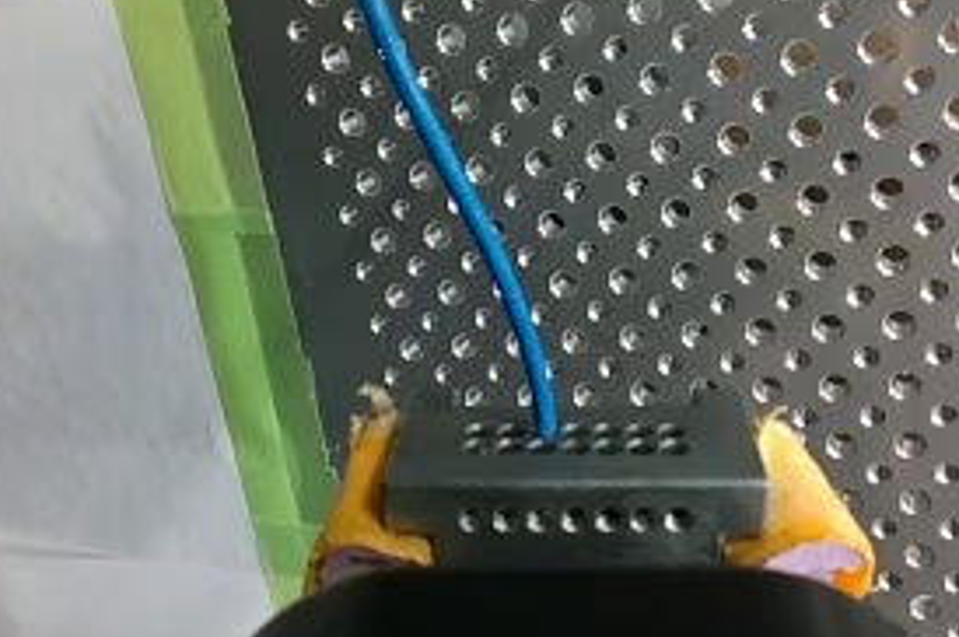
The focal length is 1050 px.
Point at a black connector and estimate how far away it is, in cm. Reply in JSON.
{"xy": [575, 474], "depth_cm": 11.4}
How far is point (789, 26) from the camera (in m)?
0.284
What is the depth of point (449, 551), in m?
0.116
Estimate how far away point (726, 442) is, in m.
0.119
